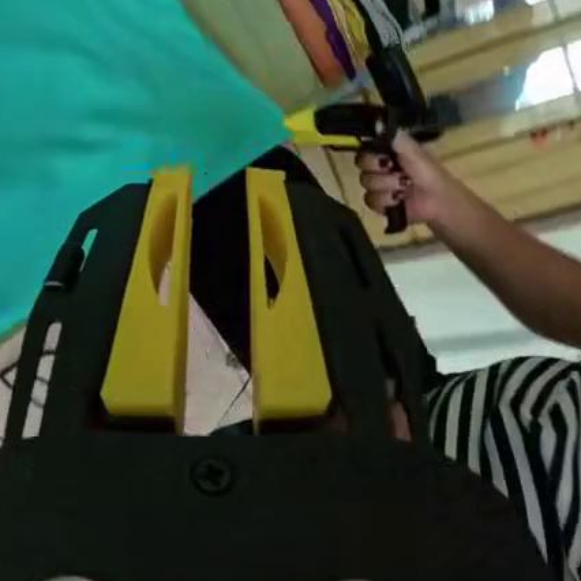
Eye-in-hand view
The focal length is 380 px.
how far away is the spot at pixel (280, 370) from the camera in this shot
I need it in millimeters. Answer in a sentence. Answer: The z-distance from the camera to the spot at pixel (280, 370) is 75 mm.
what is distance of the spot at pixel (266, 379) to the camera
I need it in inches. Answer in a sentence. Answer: The camera is separated from the spot at pixel (266, 379) by 2.9 in.
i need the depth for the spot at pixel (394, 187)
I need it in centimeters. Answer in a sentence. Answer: The spot at pixel (394, 187) is at a depth of 36.1 cm.
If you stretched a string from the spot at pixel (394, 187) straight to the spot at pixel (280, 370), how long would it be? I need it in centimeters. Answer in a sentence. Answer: A straight line from the spot at pixel (394, 187) to the spot at pixel (280, 370) would be 32.5 cm long.
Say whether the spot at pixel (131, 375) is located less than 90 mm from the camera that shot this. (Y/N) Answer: Y
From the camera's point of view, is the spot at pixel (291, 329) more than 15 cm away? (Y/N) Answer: N
